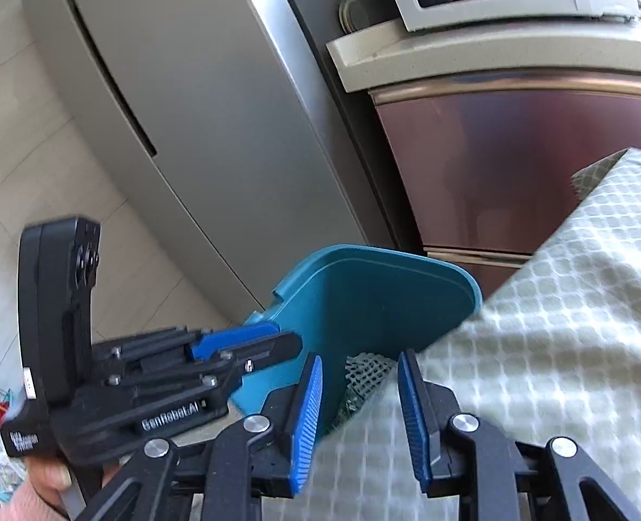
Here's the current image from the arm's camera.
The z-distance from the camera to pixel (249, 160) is 22.0 inches.
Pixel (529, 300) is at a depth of 5.5 inches.
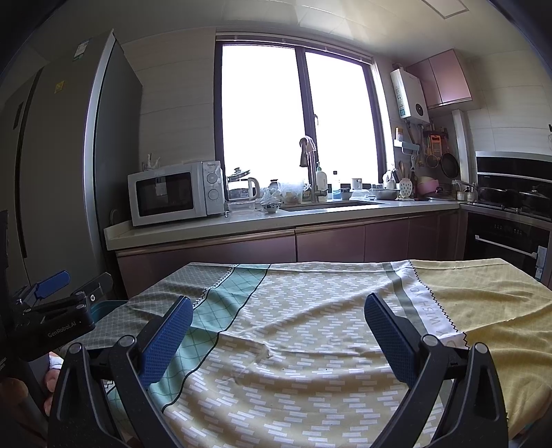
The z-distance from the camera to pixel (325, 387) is 6.8 inches.
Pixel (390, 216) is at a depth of 37.1 inches.
